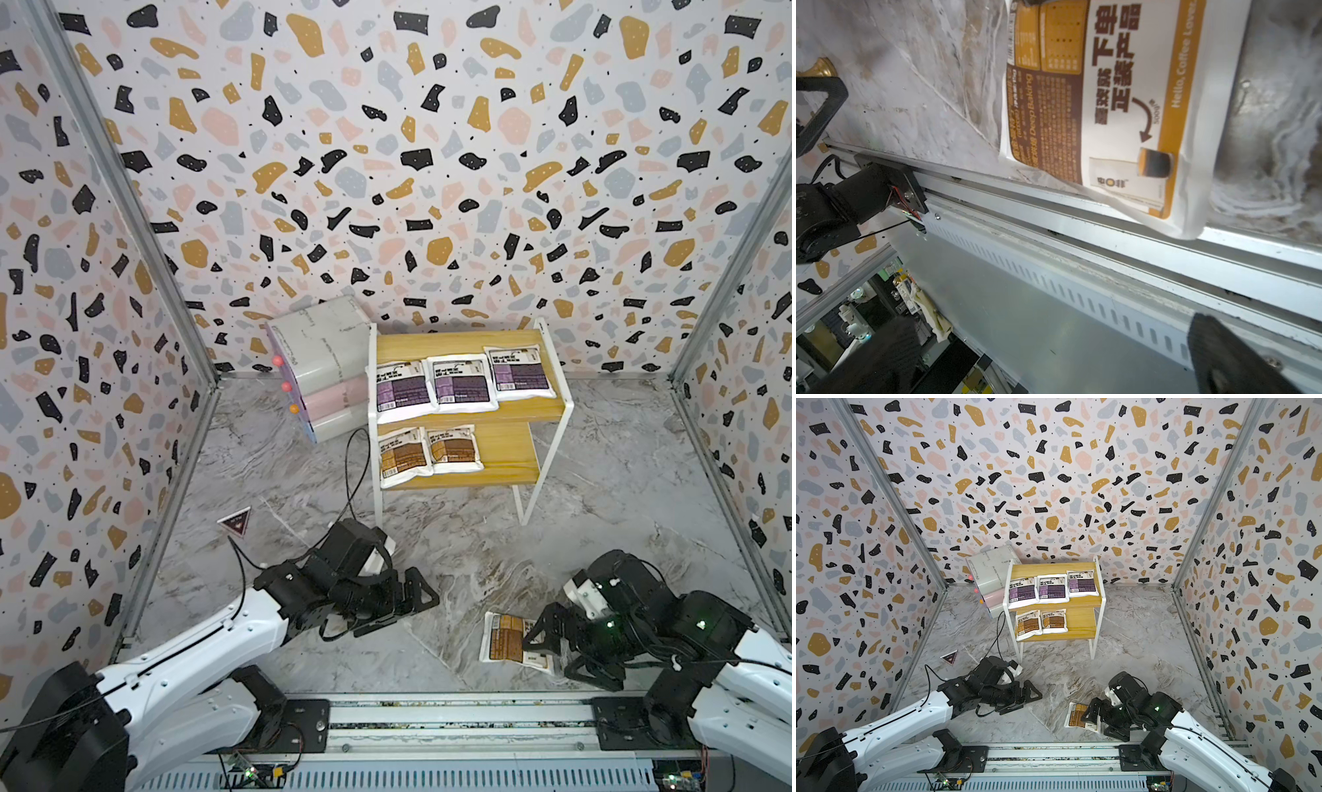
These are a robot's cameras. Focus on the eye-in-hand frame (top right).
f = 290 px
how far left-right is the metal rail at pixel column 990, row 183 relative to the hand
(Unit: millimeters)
Left: 60 mm.

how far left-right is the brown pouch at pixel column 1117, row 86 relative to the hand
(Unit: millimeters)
Right: 23 mm.

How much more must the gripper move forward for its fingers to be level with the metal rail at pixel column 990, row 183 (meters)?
~0.165 m.

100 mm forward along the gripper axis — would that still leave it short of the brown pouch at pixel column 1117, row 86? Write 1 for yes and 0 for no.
0

